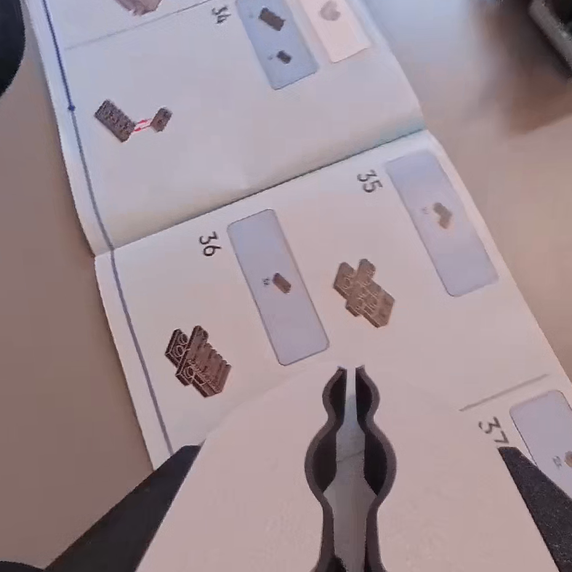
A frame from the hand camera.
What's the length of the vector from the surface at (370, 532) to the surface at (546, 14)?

about 201 mm

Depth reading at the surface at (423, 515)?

about 72 mm

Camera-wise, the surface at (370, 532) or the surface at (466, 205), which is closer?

the surface at (370, 532)

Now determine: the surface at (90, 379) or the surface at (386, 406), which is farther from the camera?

the surface at (90, 379)

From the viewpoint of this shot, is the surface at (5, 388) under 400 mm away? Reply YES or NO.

YES

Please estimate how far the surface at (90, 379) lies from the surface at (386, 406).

about 108 mm

